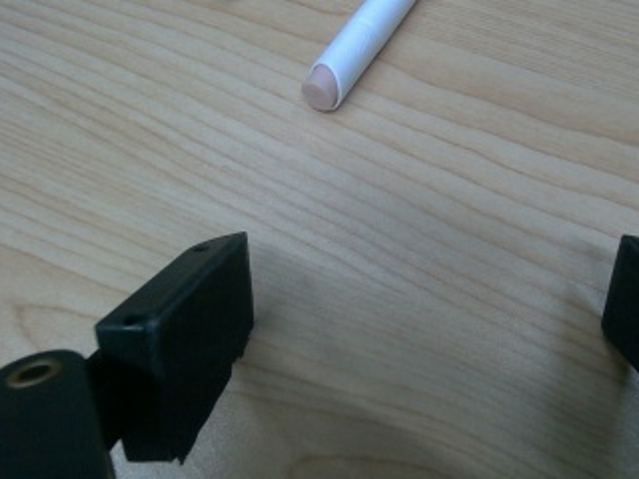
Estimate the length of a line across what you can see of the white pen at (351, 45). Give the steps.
Actual size ≈ 1.2 cm
Edge pixels: (338, 35), (370, 59)
Size in the image = √((370 − 338)² + (59 − 35)²) = 40 px
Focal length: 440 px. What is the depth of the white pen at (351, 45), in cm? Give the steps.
Distance from the camera = focal length × actual size / size in the image = 440 × 1.2 / 40 = 13.2 cm
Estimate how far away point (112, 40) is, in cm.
14.7
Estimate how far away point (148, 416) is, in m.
0.061
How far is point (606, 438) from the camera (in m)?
0.093
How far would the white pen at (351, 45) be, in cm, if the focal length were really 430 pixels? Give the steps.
Distance from the camera = focal length × actual size / size in the image = 430 × 1.2 / 40 = 12.9 cm
